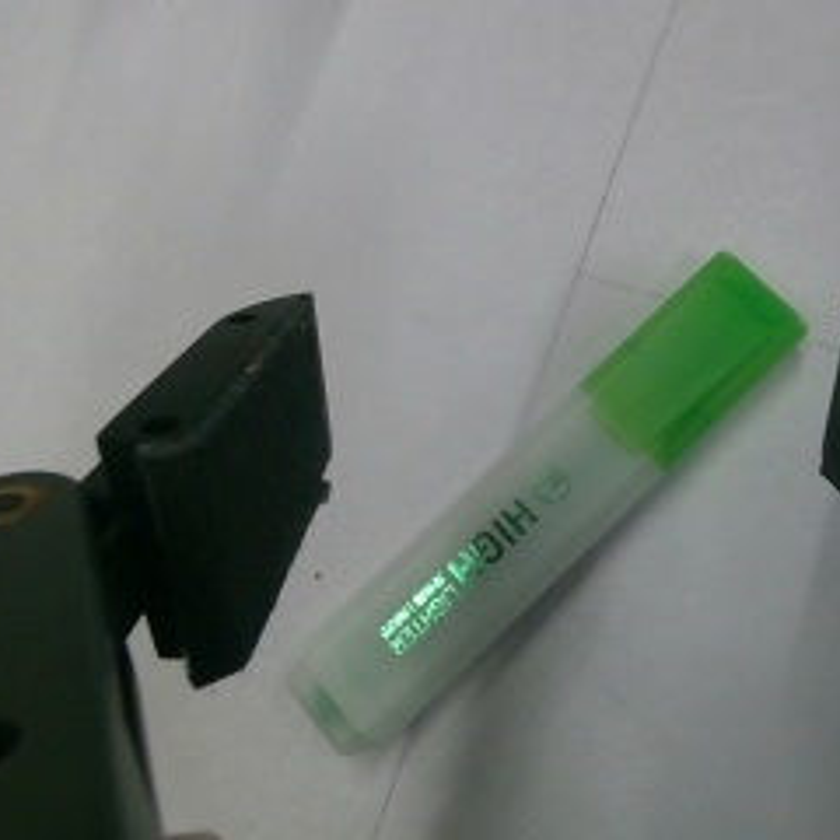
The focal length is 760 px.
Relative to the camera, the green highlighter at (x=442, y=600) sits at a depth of 6 inches.
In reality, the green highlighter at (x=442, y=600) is 1 inch wide.
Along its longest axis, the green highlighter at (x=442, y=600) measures 5 inches.
